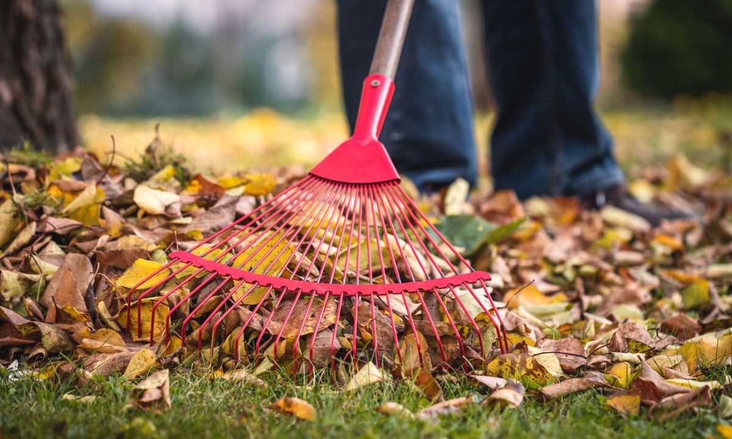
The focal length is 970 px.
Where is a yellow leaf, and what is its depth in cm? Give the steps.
Position in the image: (263, 263)
Endpoints: (241, 302), (281, 231)
Size in the image = sqrt((281 - 241)^2 + (302 - 231)^2) = 81 px
True size ≈ 8.7 cm
Depth = focal length * true size / size in the image = 970 * 8.7 / 81 = 104.2 cm
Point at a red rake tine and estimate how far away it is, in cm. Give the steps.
Position in the image: (193, 248)
Endpoints: (127, 306), (307, 178)
Size in the image = sqrt((307 - 127)^2 + (306 - 178)^2) = 221 px
True size ≈ 25.1 cm
Depth = focal length * true size / size in the image = 970 * 25.1 / 221 = 110.2 cm
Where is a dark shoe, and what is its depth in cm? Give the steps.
Position in the image: (633, 205)
Endpoints: (585, 199), (692, 218)
Size in the image = sqrt((692 - 585)^2 + (218 - 199)^2) = 109 px
True size ≈ 17.5 cm
Depth = focal length * true size / size in the image = 970 * 17.5 / 109 = 155.7 cm
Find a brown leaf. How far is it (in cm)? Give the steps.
Position in the image: (574, 385)
Endpoints: (539, 394), (604, 378)
Size in the image = sqrt((604 - 539)^2 + (394 - 378)^2) = 67 px
True size ≈ 6.4 cm
Depth = focal length * true size / size in the image = 970 * 6.4 / 67 = 92.7 cm
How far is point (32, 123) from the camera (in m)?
1.498
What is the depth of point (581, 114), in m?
1.558
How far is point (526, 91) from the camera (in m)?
1.582
